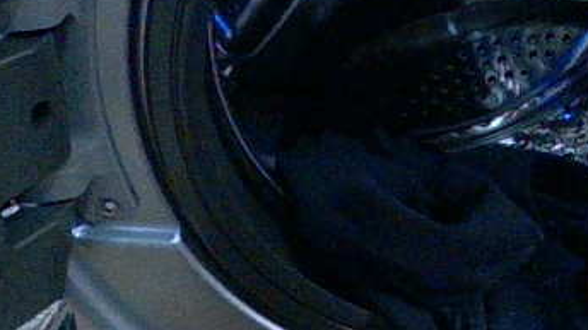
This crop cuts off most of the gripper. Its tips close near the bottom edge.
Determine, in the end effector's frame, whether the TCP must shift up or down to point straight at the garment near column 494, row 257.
Down.
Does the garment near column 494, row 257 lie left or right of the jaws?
Right.
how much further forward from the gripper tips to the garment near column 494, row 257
About 23.5 centimetres.
